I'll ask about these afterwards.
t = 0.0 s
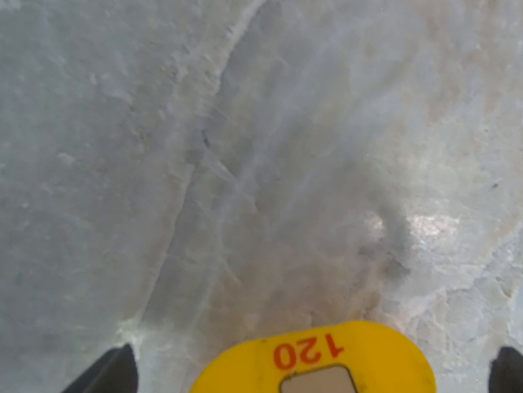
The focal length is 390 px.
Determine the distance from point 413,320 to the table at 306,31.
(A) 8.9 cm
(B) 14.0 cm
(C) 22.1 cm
A
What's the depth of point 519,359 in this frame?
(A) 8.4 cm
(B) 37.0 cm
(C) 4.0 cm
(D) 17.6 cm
A
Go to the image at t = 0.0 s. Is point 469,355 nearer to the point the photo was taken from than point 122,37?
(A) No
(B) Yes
A
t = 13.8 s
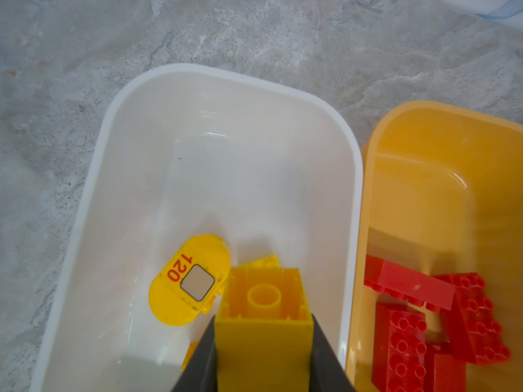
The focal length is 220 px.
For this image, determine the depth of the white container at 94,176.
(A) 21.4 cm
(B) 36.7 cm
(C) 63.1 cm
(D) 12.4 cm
D
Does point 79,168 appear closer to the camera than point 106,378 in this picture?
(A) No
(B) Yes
A
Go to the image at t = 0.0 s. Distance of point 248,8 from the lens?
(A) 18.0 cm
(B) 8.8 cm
B
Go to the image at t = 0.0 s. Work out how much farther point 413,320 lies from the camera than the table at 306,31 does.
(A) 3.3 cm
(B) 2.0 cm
A
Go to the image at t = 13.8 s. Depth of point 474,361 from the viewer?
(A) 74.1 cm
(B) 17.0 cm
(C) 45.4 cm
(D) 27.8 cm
B
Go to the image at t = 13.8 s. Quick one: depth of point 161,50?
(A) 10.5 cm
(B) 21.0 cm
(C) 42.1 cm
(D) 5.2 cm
B
